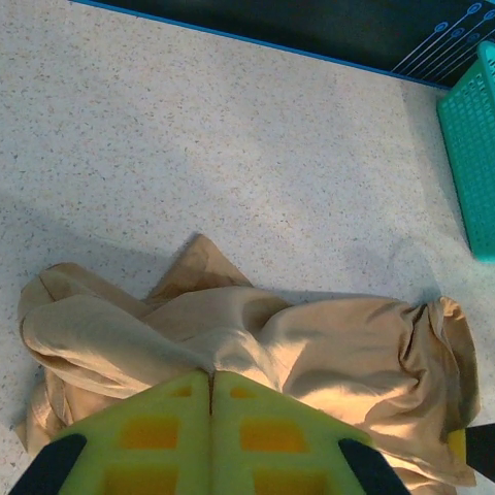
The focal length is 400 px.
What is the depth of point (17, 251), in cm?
35.5
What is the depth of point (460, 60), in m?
0.66
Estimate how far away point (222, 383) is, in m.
0.08
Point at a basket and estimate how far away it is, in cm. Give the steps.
Pixel: (488, 110)
Endpoints: (486, 42), (486, 261)
Size in the image = 261 - 42 = 219 px
Real size ≈ 32.0 cm
Depth = focal length * real size / size in the image = 400 * 32.0 / 219 = 58.4 cm
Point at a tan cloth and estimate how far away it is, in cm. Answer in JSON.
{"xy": [387, 365], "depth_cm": 45.6}
